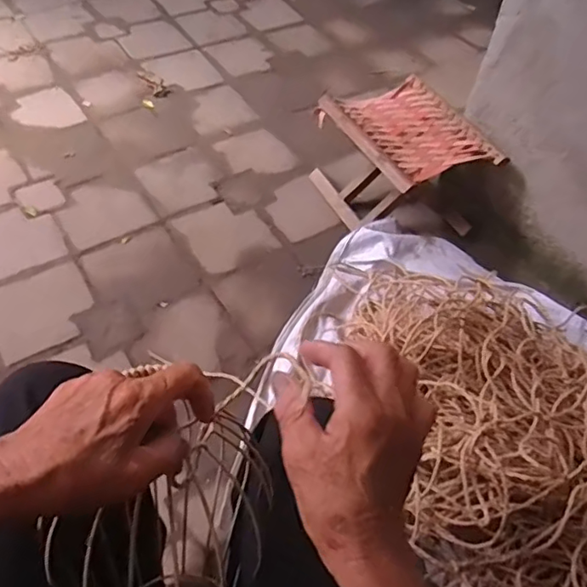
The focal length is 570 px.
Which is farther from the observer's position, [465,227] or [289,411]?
[465,227]

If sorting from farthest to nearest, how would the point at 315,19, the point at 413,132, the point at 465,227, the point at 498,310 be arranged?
the point at 315,19
the point at 465,227
the point at 413,132
the point at 498,310

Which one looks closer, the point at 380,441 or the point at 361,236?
the point at 380,441

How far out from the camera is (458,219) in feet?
4.451

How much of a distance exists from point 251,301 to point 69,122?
762mm

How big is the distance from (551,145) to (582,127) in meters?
0.081

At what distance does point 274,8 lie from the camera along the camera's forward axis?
6.600 feet

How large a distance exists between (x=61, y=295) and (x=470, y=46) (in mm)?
1626

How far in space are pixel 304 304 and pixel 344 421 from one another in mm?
823

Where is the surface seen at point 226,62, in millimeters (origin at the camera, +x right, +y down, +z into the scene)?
(-205, -709, 1744)

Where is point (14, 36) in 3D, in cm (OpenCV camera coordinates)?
(-84.9, -78.4, 173.1)

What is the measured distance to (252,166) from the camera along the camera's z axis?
1.443m

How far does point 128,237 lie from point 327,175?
1.648 ft

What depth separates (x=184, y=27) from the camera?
186.0 centimetres

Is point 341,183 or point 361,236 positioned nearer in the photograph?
point 361,236

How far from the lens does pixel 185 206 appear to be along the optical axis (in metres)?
1.331

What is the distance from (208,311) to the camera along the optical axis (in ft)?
3.737

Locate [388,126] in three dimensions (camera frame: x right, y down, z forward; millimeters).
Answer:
(198, -348, 1184)

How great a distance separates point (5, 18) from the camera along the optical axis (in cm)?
180.4

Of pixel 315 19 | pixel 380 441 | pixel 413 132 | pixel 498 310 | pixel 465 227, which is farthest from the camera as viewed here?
pixel 315 19

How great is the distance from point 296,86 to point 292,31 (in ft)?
1.185

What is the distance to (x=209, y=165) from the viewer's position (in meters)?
1.426

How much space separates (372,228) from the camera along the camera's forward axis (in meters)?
1.253
